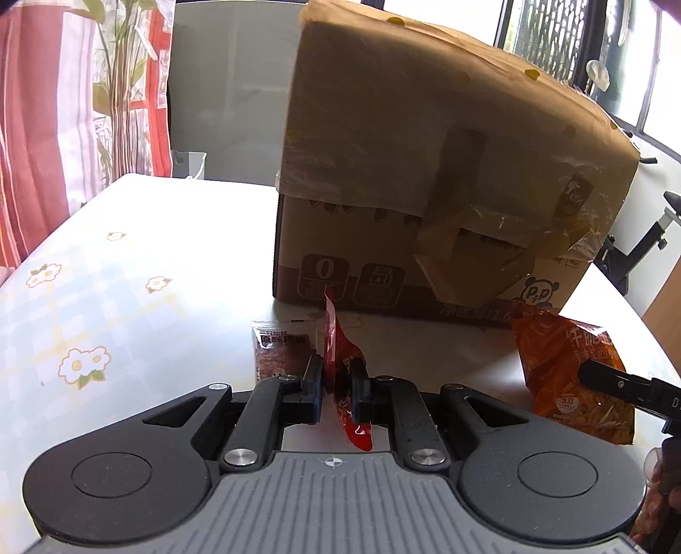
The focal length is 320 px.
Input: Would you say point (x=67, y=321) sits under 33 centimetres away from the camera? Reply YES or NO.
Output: YES
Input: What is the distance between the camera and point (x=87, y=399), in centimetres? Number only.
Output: 15.5
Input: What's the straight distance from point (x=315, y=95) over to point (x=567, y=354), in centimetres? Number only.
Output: 24.5
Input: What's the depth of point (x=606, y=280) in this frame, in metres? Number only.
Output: 0.456
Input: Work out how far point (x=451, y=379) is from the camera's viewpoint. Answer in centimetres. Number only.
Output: 22.9
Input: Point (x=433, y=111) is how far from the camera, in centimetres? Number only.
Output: 16.0
